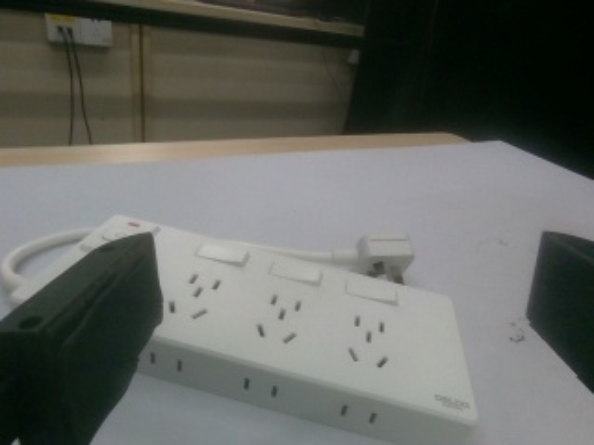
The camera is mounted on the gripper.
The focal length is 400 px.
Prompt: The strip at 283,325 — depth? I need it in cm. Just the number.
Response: 19.6

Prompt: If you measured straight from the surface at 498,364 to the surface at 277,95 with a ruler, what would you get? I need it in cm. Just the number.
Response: 153.3

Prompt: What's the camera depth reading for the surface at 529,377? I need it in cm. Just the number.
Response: 22.3

